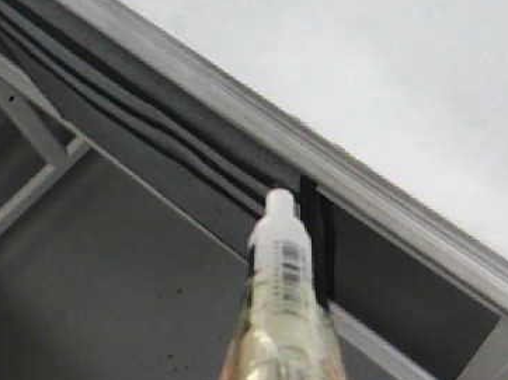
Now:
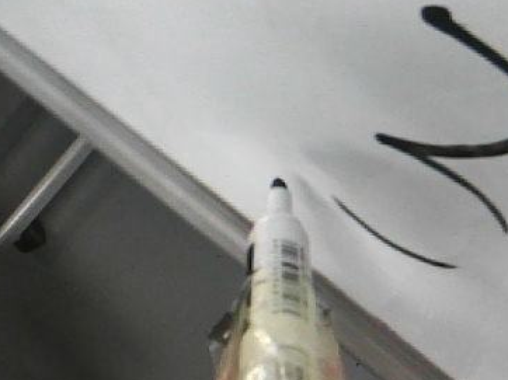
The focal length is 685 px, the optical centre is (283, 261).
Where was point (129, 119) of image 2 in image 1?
[153, 23]
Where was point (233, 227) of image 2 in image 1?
[227, 97]
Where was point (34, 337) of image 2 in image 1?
out of view
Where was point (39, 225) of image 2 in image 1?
out of view
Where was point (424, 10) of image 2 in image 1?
out of view
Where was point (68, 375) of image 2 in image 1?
out of view
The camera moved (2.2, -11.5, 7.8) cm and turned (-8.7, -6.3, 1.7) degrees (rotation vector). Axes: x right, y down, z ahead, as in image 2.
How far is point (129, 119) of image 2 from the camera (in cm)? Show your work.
In image 1: (153, 23)
Lens distortion: small
With the camera's turn undone = (153, 23) rotated by (8.7, 6.3, -1.7) degrees = (215, -93)
Disparity in y = -93 - 119 = -212 px
Pixels from centre = -93 - 261 = -354 px
Depth = (focal length * move down - pixels from centre * move ahead) / disparity = (685 * (-11.5) - (-354) * 7.8) / (-212) = (-7877.5 - (-2761.2)) / (-212) = -5116.3 / (-212) = 24.1 cm
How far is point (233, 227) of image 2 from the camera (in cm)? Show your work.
In image 1: (227, 97)
Lens distortion: small
With the camera's turn undone = (227, 97) rotated by (8.7, 6.3, -1.7) degrees = (295, -17)
Disparity in y = -17 - 227 = -244 px
Pixels from centre = -17 - 261 = -278 px
Depth = (focal length * move down - pixels from centre * move ahead) / disparity = (685 * (-11.5) - (-278) * 7.8) / (-244) = (-7877.5 - (-2168.4)) / (-244) = -5709.1 / (-244) = 23.4 cm
